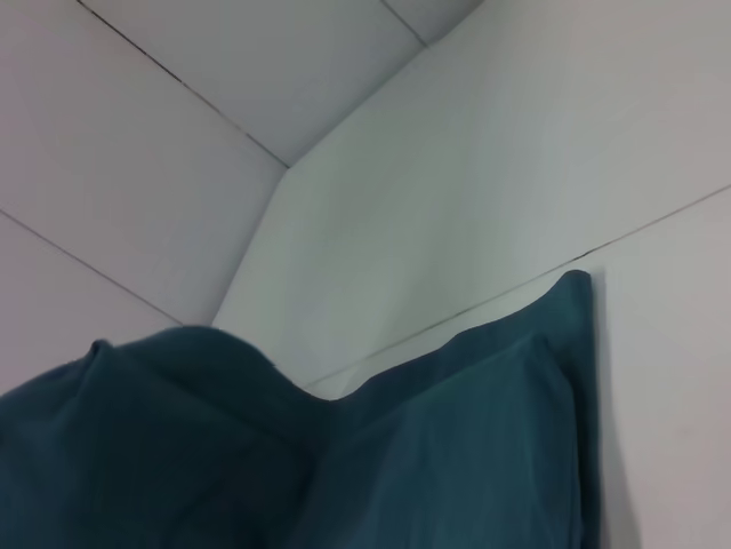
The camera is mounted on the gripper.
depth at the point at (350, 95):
116.9cm
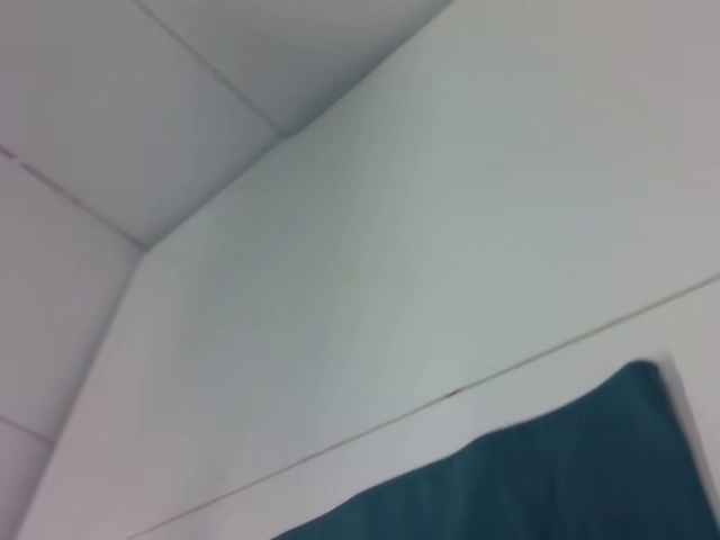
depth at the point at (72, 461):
90.0cm
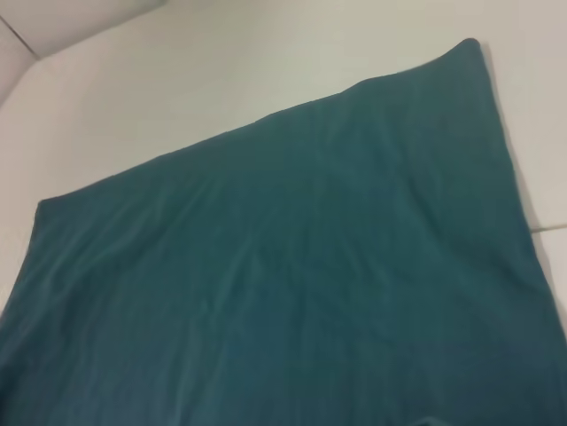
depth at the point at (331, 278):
40.2cm
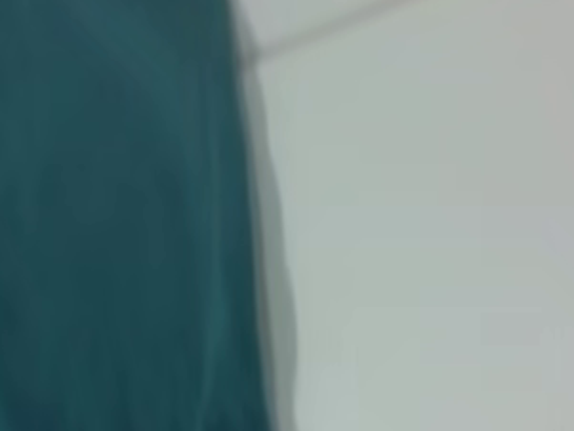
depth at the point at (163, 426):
30.3cm
